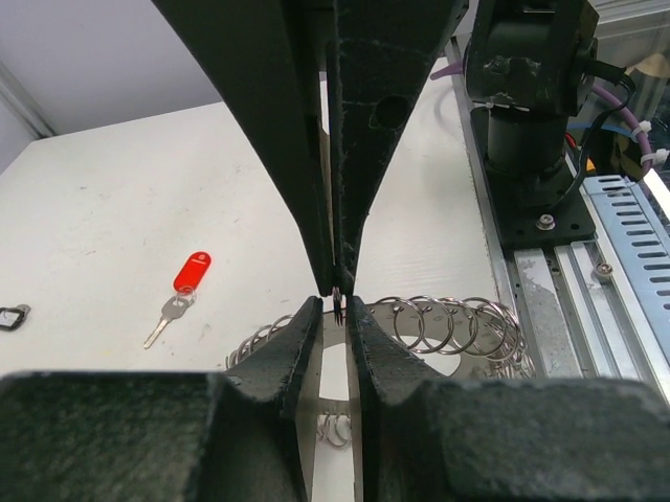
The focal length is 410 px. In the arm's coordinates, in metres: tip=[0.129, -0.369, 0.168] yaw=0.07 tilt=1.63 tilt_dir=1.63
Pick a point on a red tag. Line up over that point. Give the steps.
Red tag: pixel (196, 266)
Going straight down, the gripper lands at: (335, 304)
Gap right in the image ≈ -0.173 m
Gap up in the image ≈ 0.168 m
Image right, in the arm's axes = (cos(yaw), sin(yaw)) = (cos(0.07), sin(0.07)) = (0.998, 0.070)
Image up, in the arm's axes = (-sin(yaw), cos(yaw)) = (-0.070, 0.998)
Move = gap right × image right + gap up × image up = -0.173 × (0.998, 0.070) + 0.168 × (-0.070, 0.998) = (-0.184, 0.156) m
Target = tip + move = (0.129, -0.369) + (-0.184, 0.156) = (-0.055, -0.213) m
Length of the move = √((-0.184)² + 0.156²) = 0.241 m
Lined up before the move (within 0.02 m)? 0.241 ≥ 0.02, so no
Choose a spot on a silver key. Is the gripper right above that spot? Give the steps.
Silver key: pixel (175, 307)
Going straight down, the gripper lands at: (335, 304)
Gap right in the image ≈ -0.187 m
Gap up in the image ≈ 0.126 m
Image right, in the arm's axes = (cos(yaw), sin(yaw)) = (cos(0.07), sin(0.07)) = (0.998, 0.070)
Image up, in the arm's axes = (-sin(yaw), cos(yaw)) = (-0.070, 0.998)
Move = gap right × image right + gap up × image up = -0.187 × (0.998, 0.070) + 0.126 × (-0.070, 0.998) = (-0.195, 0.113) m
Target = tip + move = (0.129, -0.369) + (-0.195, 0.113) = (-0.066, -0.256) m
Length of the move = √((-0.195)² + 0.113²) = 0.225 m
Lined up (within 0.02 m)? 0.225 ≥ 0.02, so no
